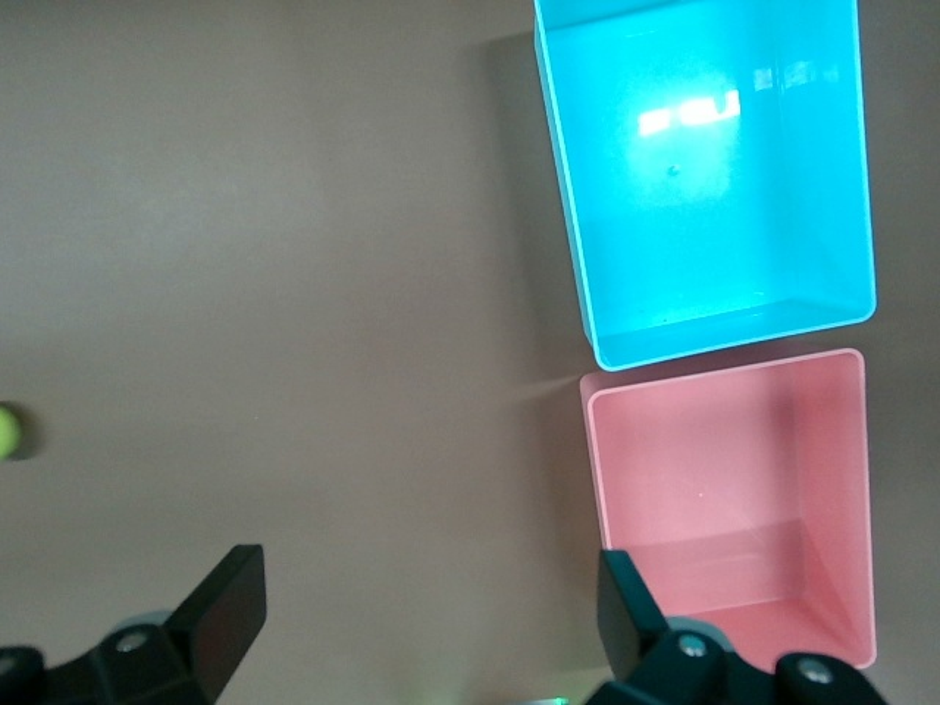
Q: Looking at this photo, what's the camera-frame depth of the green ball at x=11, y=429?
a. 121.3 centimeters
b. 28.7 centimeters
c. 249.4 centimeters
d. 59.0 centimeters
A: d
